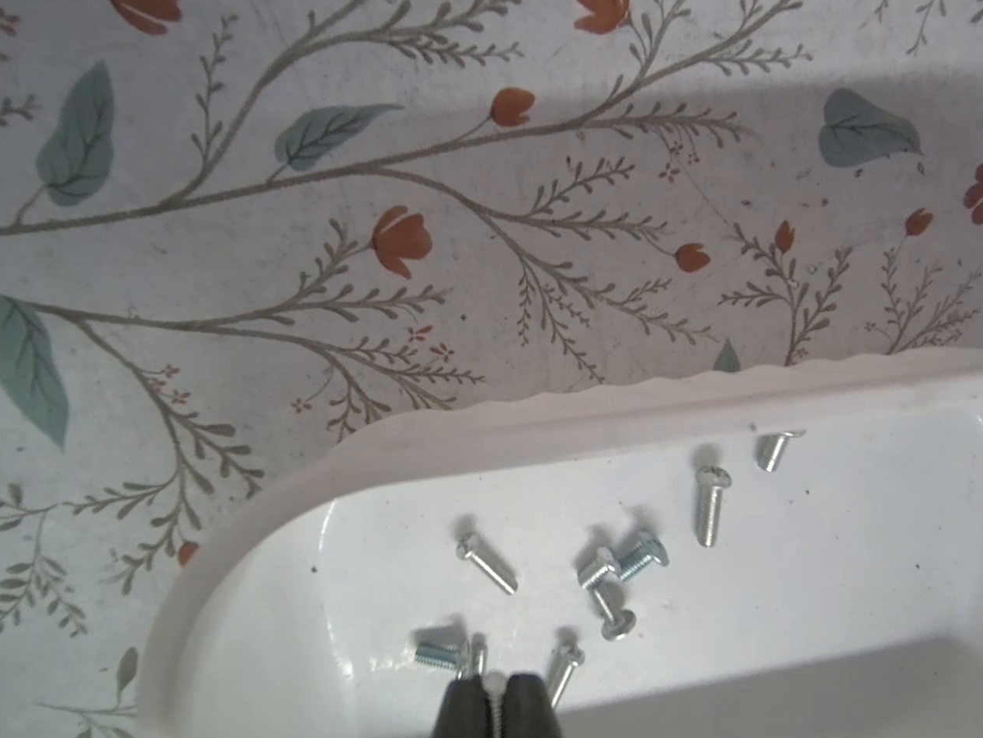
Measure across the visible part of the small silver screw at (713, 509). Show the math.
Real size ≈ 2.3 cm
Edges: (713, 466), (713, 544)
Apparent size = 544 − 466 = 78 px
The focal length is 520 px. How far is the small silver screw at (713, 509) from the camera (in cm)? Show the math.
Depth = focal length × real size / apparent size = 520 × 2.3 / 78 = 15.3 cm
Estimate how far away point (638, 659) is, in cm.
16.9
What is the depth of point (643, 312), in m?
0.149
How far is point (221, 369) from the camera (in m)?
0.140
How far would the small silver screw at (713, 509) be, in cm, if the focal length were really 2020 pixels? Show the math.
Depth = focal length × real size / apparent size = 2020 × 2.3 / 78 = 59.6 cm
